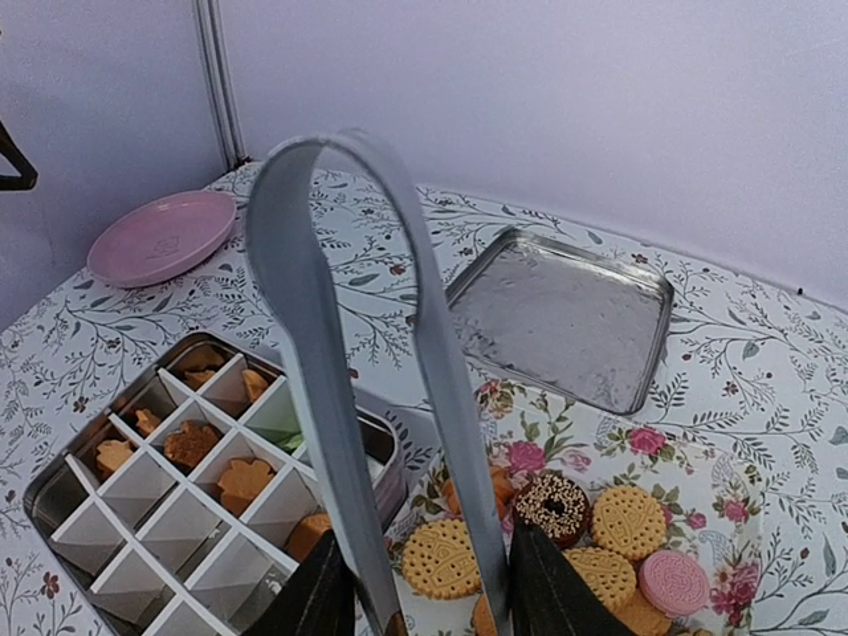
Input: With the gripper camera fixed, should the metal tray located at [558, 317] be shifted right or left to centre it horizontally?
Output: Left
Input: how far and which way, in camera directions (left/right, up/down, forward/back), is the round golden cookie located at [440, 563] from the metal tray located at [558, 317]? Give it in centimetres.
Output: Left by 10.5 cm, down by 12.9 cm, back by 15.9 cm
